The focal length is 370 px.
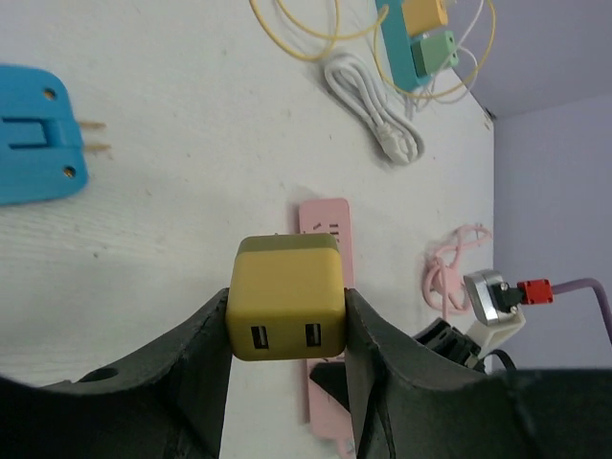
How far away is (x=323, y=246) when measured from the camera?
0.463 feet

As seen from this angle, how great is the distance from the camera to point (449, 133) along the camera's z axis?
0.613m

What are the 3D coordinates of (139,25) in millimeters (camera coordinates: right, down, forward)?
(-107, -131, 239)

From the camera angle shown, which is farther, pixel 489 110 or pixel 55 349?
pixel 489 110

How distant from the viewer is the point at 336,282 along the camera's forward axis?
129 mm

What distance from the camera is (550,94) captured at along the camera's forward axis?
2.384 feet

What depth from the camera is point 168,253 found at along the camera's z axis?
244mm

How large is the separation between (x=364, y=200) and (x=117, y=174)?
0.261 m

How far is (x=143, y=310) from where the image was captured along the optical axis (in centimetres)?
22.9

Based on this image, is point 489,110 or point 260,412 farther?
point 489,110

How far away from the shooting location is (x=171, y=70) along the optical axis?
0.254m

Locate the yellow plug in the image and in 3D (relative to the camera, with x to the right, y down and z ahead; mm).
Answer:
(287,278), at (-6, 17, 130)

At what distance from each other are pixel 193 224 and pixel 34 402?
0.735 feet

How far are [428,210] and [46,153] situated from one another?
46.3 centimetres

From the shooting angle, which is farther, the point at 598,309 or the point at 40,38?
the point at 598,309

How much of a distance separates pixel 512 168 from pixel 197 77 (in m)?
0.756

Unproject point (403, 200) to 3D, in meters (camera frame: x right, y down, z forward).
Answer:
(0.126, -0.037, 0.481)

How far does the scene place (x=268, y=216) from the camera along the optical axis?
1.015ft
